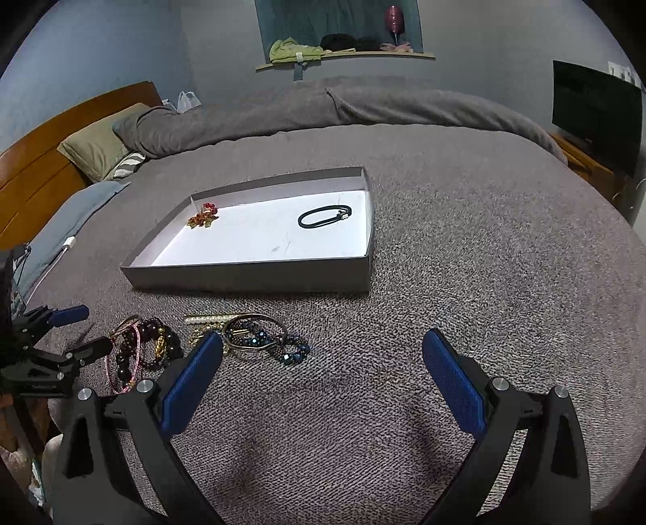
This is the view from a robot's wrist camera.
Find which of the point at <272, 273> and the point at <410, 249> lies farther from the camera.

the point at <410, 249>

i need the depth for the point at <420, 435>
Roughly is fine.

roughly 12 cm

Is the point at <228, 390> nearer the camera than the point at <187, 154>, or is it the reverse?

the point at <228, 390>

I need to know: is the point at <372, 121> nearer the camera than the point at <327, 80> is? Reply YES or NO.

YES

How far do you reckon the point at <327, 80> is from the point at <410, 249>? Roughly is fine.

roughly 123 cm

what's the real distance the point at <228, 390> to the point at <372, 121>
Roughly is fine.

roughly 75 cm

